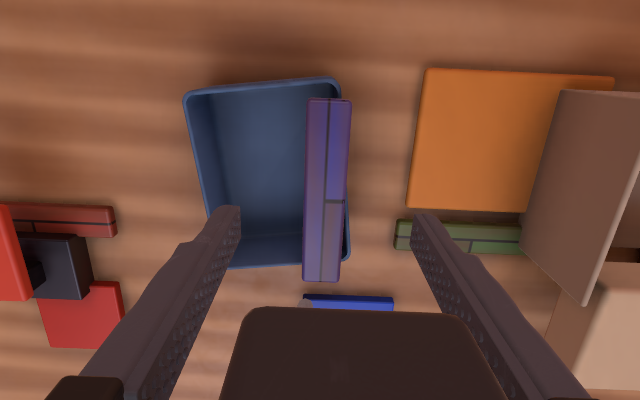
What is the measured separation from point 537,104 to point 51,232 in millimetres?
402

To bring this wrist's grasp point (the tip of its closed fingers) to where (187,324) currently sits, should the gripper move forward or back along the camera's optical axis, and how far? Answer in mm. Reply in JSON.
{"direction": "back", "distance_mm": 69}

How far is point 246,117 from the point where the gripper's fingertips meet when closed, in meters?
0.140

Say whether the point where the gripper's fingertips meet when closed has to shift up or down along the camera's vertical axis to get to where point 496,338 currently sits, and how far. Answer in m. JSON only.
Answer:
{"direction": "down", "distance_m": 0.024}

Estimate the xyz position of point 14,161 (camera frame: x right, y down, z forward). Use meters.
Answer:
(-0.248, -0.031, 0.286)

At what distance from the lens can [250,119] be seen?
270mm

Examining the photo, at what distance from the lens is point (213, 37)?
252mm

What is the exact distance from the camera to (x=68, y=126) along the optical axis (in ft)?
0.904

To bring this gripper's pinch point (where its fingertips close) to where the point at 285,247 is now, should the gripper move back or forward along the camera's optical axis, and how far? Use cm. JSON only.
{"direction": "forward", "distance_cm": 11.6}

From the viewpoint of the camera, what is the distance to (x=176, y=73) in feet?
0.857

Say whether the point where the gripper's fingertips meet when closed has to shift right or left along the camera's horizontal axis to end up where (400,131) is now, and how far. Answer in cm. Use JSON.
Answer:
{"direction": "right", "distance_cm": 6.0}

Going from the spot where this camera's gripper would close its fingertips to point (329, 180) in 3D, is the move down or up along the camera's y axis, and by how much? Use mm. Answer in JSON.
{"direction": "up", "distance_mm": 25}

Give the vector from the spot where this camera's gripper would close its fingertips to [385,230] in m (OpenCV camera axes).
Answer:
(0.054, 0.014, 0.140)

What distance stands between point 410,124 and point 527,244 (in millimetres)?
138

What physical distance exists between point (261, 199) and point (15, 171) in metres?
0.202

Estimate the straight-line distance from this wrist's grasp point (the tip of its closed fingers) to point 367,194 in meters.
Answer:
0.134

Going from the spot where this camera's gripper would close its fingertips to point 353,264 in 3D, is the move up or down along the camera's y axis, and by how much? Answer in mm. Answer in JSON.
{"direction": "down", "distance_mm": 46}

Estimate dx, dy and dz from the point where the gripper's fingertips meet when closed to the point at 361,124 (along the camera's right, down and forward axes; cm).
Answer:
(2.9, -7.1, 10.6)

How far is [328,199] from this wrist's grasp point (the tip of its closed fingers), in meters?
0.066

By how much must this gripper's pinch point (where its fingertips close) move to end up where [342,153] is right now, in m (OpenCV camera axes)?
(0.011, -0.041, 0.053)
